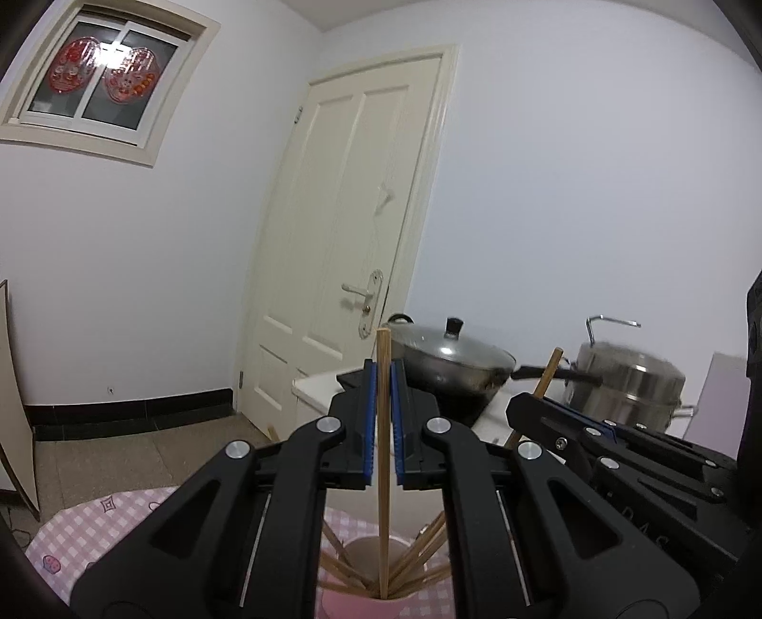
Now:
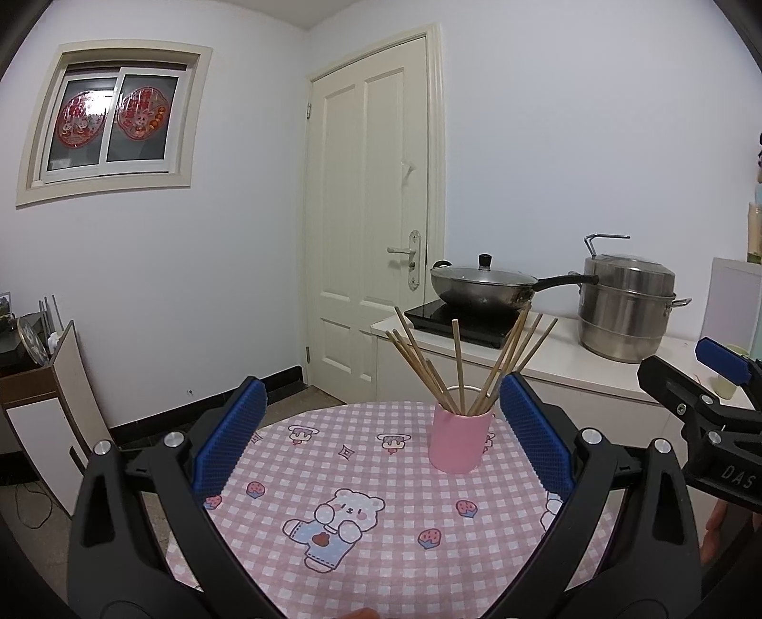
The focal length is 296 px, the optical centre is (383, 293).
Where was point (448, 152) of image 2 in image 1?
[435, 187]
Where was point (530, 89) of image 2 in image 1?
[546, 132]
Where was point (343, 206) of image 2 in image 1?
[307, 227]
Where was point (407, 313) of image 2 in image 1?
[339, 377]
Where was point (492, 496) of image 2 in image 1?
out of view
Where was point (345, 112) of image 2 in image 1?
[334, 123]
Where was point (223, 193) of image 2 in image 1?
[185, 183]
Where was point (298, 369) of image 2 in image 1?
[229, 392]
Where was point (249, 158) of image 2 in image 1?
[222, 152]
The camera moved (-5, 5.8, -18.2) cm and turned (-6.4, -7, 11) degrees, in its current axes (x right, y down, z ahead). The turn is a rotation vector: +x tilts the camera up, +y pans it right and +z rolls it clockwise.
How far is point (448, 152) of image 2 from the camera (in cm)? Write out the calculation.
In image 1: (435, 187)
Lens distortion: too large to triangulate
Depth ~ 107.6 cm
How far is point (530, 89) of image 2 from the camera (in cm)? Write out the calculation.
In image 1: (546, 132)
Lens distortion: too large to triangulate
Depth ~ 80.5 cm
